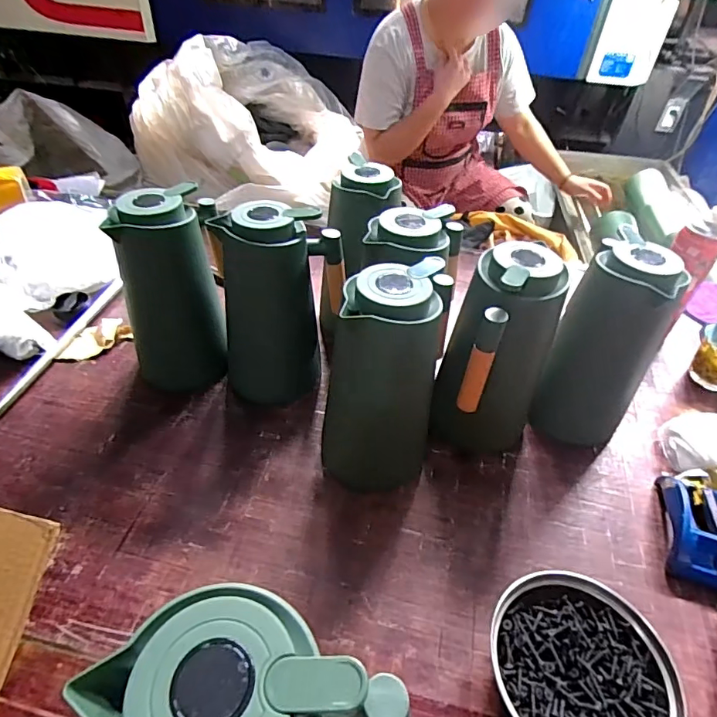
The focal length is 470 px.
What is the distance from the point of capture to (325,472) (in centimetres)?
59.1

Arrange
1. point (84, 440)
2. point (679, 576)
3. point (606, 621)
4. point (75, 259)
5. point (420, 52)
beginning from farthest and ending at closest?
point (420, 52), point (75, 259), point (84, 440), point (679, 576), point (606, 621)

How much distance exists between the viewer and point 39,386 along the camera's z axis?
656 mm

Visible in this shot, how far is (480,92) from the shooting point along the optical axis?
1.322 metres

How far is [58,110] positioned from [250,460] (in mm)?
1955

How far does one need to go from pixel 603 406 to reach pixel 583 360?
0.068 metres

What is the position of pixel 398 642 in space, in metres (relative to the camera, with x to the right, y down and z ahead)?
(0.038, 0.274, 0.457)

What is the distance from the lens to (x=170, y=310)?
0.599 m

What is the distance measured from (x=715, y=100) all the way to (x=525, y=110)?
1027mm

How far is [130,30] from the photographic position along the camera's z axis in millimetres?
1715

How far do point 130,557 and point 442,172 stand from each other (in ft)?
4.373

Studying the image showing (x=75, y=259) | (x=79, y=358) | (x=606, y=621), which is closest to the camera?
(x=606, y=621)

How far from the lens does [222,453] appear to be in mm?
599

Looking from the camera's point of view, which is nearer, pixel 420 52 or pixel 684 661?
pixel 684 661

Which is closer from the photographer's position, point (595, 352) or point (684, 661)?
point (684, 661)

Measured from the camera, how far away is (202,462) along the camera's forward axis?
1.923 ft

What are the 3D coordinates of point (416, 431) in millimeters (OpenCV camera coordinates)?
(66, 83, 537)

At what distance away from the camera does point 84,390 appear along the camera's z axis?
661 millimetres

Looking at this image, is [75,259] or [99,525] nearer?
[99,525]

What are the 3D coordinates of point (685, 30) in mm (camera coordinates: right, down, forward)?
(1245, -1248, 1802)

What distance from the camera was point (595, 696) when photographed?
39.5 cm

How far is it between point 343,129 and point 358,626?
62.94 inches

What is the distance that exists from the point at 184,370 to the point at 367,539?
1.101ft
